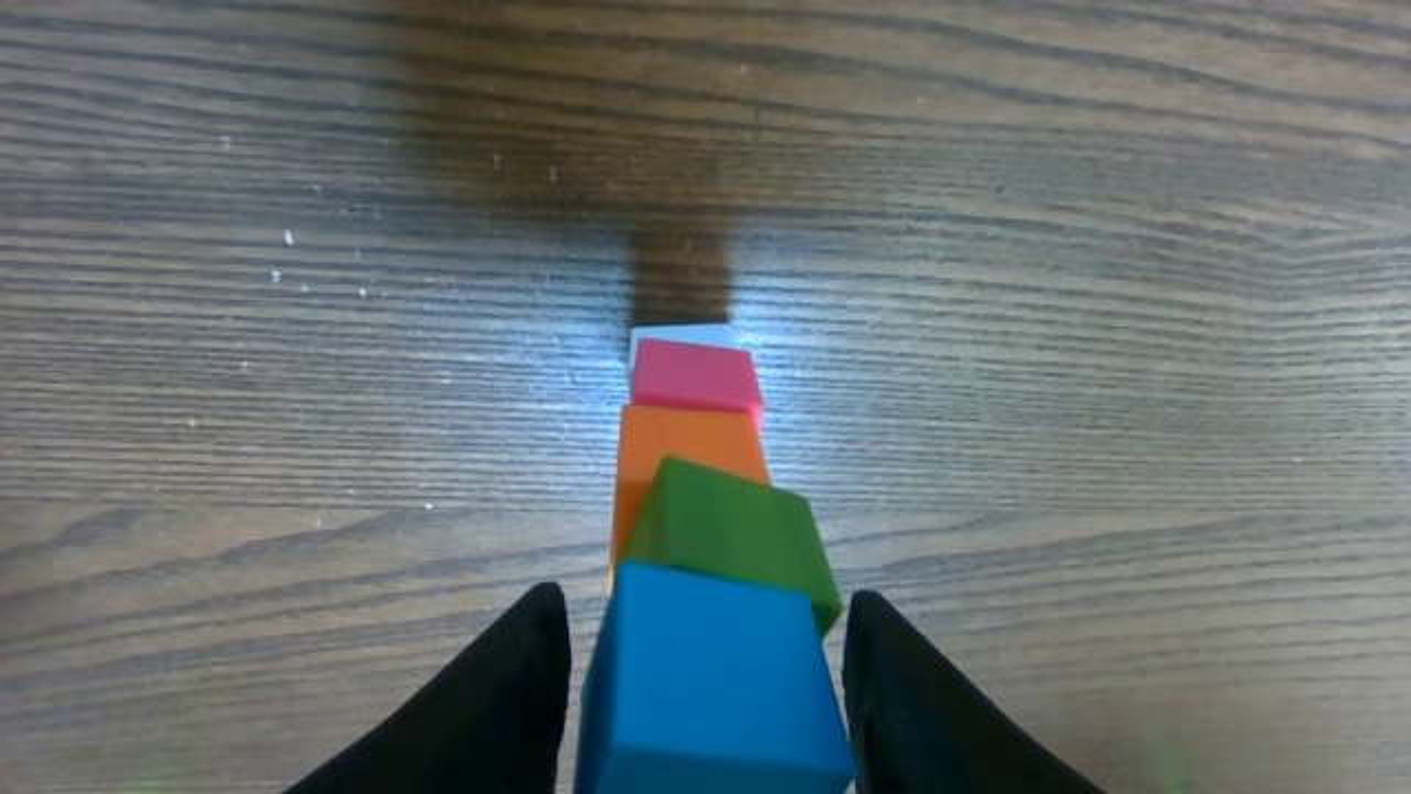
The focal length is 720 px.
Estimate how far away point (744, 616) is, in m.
0.09
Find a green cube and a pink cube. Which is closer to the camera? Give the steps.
Green cube: pixel (728, 528), depth ~ 10.0 cm
Pink cube: pixel (693, 376), depth ~ 15.1 cm
Depths: 10.0 < 15.1
Closer: green cube
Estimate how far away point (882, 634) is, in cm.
7.9
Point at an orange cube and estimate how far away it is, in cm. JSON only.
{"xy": [708, 437], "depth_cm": 13.2}
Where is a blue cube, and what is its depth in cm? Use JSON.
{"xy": [713, 717], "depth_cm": 7.3}
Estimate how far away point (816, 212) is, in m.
0.18
